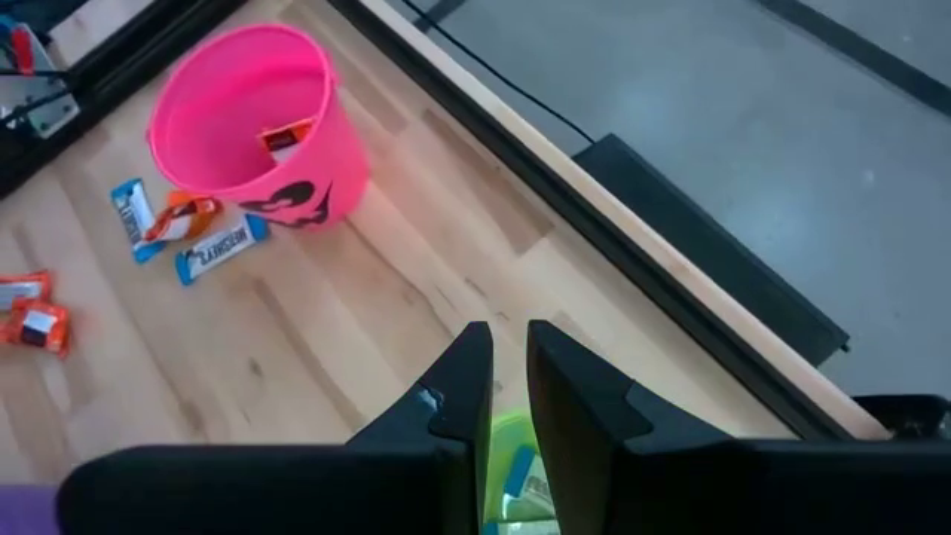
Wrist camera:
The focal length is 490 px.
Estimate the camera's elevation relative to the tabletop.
37.4 cm
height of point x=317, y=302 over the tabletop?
0.0 cm
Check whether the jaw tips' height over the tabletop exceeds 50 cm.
no
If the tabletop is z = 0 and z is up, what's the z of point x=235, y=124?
5.5 cm
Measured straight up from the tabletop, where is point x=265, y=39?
10.6 cm
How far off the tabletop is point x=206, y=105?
8.4 cm
